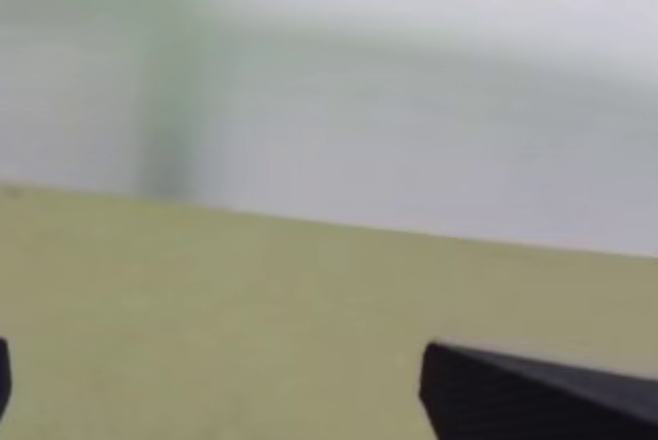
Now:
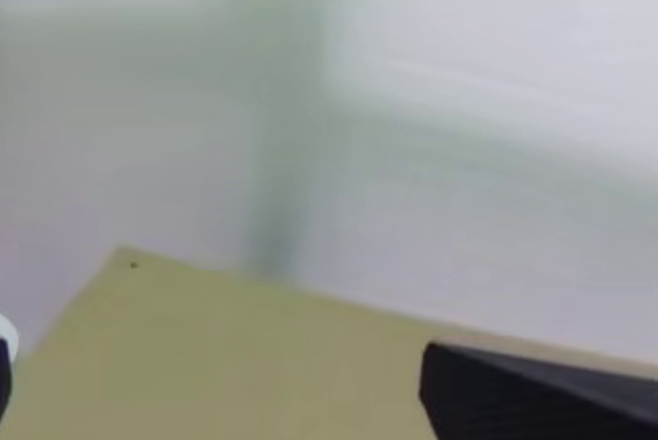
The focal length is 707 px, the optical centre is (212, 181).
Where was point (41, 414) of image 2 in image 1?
out of view
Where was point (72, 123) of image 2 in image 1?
out of view
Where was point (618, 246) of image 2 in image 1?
[529, 140]
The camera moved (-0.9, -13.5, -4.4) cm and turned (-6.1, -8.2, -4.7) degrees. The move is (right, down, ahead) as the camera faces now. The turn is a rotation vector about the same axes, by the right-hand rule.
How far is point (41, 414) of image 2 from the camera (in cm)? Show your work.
Same point in image 1: out of view, so can't triangulate
Depth by eye ≈ 44.5 cm
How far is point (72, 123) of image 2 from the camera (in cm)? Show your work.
Same point in image 1: out of view, so can't triangulate
Depth by eye ≈ 68.0 cm
